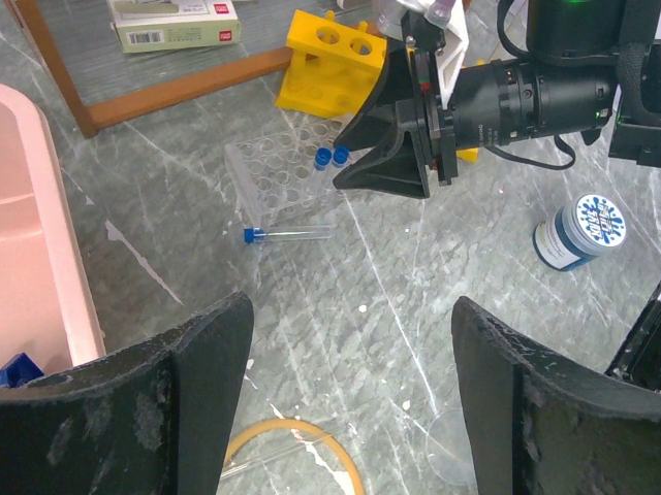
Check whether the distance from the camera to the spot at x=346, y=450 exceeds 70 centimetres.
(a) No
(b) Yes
a
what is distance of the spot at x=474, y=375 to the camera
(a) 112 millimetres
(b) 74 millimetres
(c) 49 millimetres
a
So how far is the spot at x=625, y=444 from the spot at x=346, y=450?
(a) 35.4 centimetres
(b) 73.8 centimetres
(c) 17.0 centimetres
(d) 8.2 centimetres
a
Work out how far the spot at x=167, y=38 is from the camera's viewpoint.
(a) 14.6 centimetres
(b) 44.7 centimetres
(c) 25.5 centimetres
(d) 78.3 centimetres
b
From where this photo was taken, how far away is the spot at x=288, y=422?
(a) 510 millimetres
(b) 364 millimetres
b
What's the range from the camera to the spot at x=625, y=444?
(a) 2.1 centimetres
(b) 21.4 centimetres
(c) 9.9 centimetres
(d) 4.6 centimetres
d
